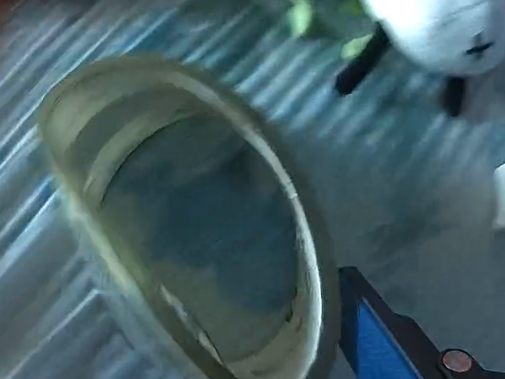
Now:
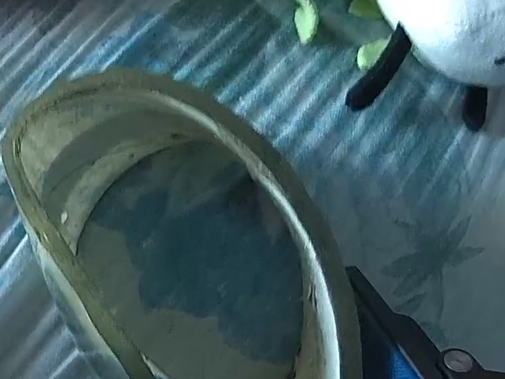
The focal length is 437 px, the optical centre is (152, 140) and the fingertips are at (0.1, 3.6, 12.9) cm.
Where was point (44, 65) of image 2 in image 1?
[70, 51]
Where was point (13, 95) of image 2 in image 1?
[42, 77]
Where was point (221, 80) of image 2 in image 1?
[225, 66]
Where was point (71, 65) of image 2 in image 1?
[94, 52]
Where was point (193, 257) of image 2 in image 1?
[194, 217]
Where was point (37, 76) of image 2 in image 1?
[64, 61]
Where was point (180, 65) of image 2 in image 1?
[190, 52]
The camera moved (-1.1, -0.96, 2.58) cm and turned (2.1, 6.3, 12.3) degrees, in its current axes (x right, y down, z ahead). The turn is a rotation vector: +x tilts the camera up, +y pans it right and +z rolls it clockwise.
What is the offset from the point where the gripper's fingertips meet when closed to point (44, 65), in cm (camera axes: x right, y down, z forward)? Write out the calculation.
Match in image 1: (70, 51)
Lens distortion: too large to triangulate
Estimated depth ~ 15.4 cm
Right of the camera = (x - centre x) * depth / focal length = (44 - 152) * 15.4 / 437 = -3.8 cm
Down from the camera = (y - centre y) * depth / focal length = (65 - 140) * 15.4 / 437 = -2.6 cm
From the fingertips = (right, down, depth) - fingertips = (-3.8, -2.6, 15.4) - (0.1, 3.6, 12.9) = (-3.9, -6.2, 2.5) cm
Would closing now pinch that exact spot? no
